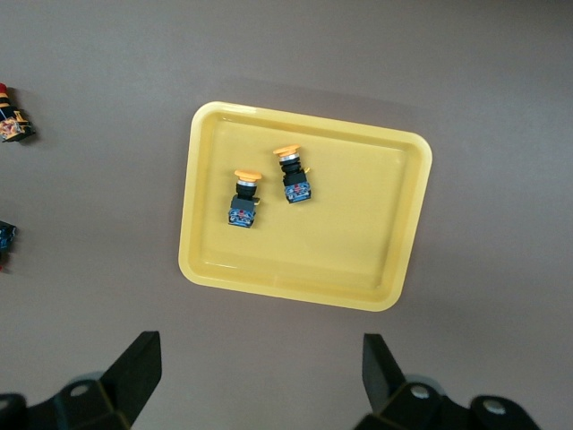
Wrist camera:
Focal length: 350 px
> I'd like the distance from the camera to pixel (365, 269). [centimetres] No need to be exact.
From where the picture was taken, pixel (365, 269) is about 54 cm away.
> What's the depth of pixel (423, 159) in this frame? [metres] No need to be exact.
From where the picture was taken, pixel (423, 159) is about 0.47 m away.
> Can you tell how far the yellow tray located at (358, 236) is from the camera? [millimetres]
The depth of the yellow tray located at (358, 236) is 526 mm.
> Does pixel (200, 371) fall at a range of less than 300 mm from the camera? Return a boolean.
False
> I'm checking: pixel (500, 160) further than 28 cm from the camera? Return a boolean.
True
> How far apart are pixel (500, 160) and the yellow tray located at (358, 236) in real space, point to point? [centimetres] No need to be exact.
Pixel (500, 160) and the yellow tray located at (358, 236) are 23 cm apart.
